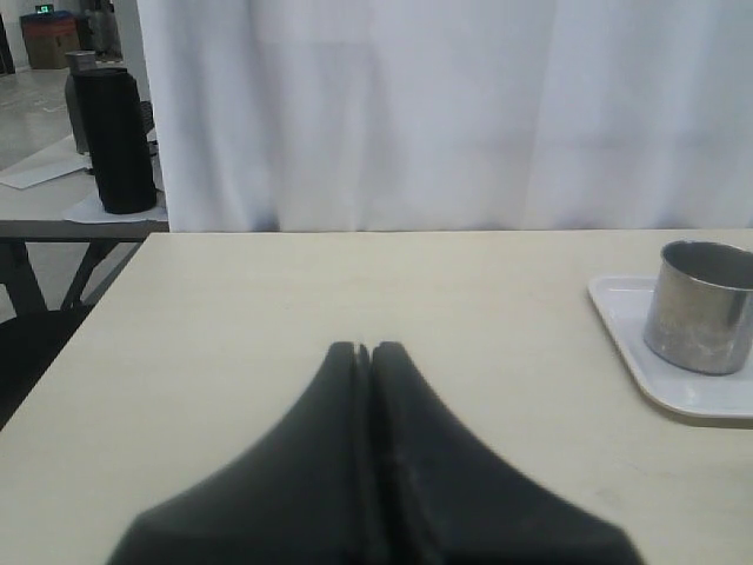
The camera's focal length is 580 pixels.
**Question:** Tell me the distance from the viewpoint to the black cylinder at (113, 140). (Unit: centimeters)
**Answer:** 73 centimeters.

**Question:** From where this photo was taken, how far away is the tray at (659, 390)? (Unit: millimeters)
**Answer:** Roughly 439 millimeters from the viewpoint.

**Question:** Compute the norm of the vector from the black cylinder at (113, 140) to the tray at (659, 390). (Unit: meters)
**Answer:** I'd say 0.66 meters.

